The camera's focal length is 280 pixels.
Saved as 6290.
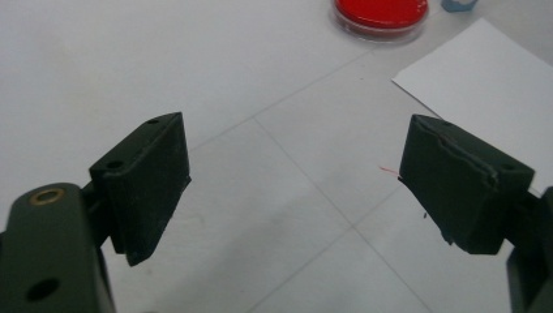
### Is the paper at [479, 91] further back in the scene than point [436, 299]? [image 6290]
Yes

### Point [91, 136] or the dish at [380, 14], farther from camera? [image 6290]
The dish at [380, 14]

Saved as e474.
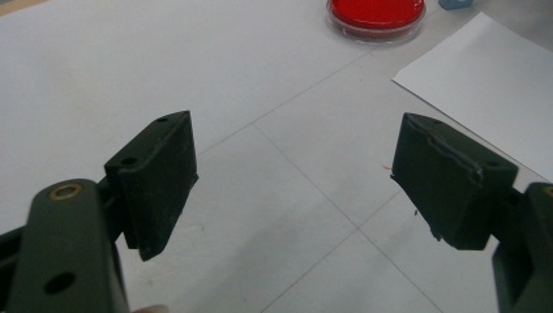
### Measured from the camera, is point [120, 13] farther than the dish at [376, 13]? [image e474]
Yes

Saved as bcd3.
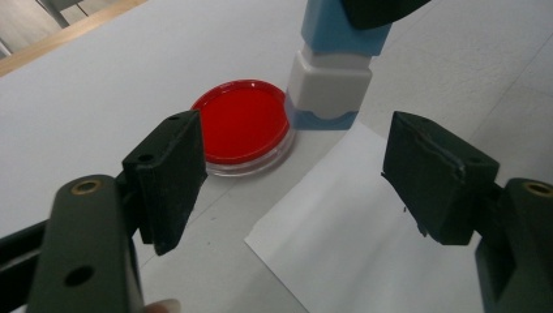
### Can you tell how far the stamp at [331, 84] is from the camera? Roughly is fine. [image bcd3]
9 cm

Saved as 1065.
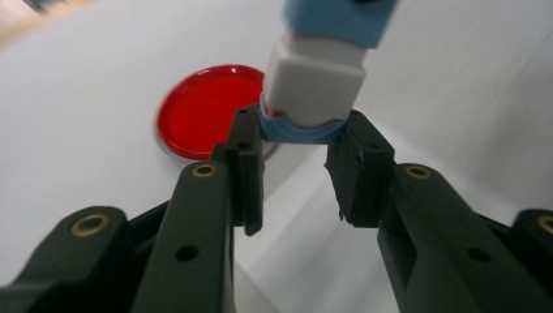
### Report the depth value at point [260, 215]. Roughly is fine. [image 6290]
15 cm

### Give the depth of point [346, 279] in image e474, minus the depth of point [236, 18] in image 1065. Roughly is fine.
-13 cm

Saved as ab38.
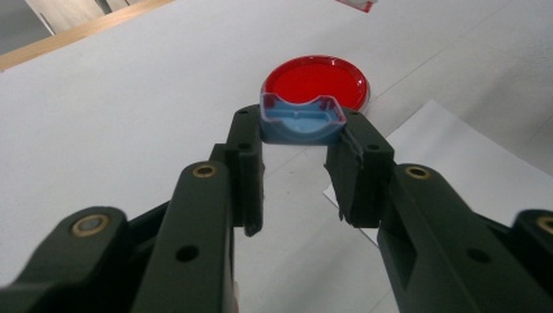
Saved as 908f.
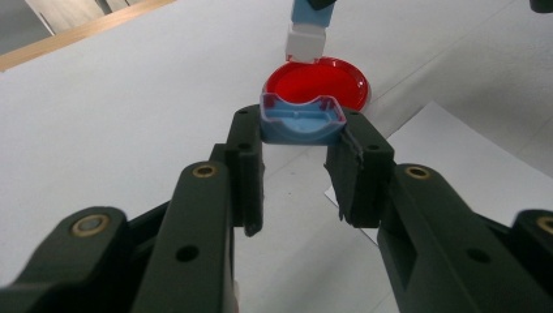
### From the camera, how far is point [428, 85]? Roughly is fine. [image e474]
19 cm

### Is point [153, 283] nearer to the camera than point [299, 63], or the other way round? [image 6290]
Point [153, 283]

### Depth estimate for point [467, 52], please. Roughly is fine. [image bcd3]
22 cm

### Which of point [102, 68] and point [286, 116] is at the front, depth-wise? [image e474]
Point [286, 116]

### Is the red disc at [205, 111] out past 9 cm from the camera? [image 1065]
Yes

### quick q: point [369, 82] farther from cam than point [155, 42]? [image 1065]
No

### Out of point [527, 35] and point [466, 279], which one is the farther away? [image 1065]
Point [527, 35]

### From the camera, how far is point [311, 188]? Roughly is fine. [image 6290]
16 cm

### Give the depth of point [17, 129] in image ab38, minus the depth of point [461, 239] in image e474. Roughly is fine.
16 cm

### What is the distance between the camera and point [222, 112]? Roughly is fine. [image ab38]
22 cm

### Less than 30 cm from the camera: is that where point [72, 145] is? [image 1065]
Yes

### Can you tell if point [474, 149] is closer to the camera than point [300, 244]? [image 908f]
No

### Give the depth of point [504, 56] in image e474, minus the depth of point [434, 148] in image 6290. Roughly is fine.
12 cm

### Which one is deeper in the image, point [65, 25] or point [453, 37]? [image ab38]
Point [65, 25]

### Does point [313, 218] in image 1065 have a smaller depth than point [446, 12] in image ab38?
Yes

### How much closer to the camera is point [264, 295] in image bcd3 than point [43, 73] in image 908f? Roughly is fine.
14 cm

